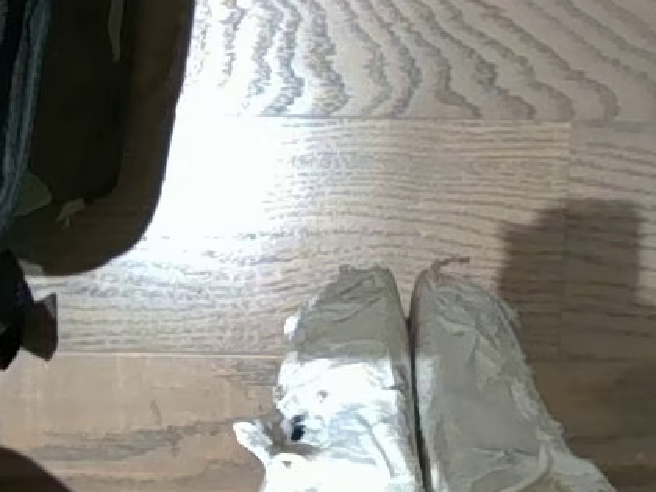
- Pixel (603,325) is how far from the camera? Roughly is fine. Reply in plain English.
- Estimated at 0.56 m.
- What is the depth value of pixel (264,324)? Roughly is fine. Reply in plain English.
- I'd estimate 0.57 m.
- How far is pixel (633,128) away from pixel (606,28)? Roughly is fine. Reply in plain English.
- It's about 0.05 m.
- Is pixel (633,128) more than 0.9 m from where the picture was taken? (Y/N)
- N
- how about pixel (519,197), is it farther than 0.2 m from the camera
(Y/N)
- Y
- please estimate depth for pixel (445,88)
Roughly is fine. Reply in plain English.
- 0.55 m from the camera.
